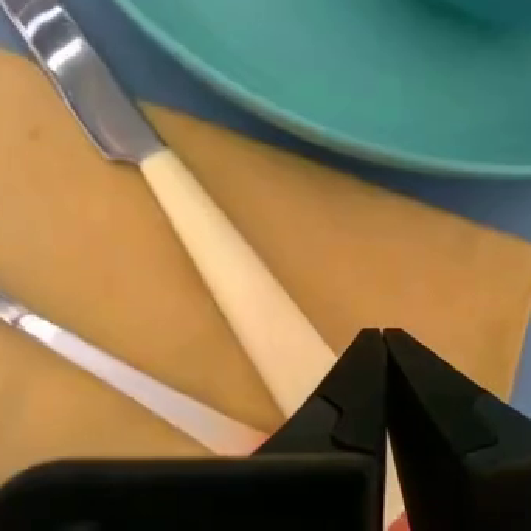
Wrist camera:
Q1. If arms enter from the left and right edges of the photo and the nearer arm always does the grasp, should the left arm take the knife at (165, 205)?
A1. yes

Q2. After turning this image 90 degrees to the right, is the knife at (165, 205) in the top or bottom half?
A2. top

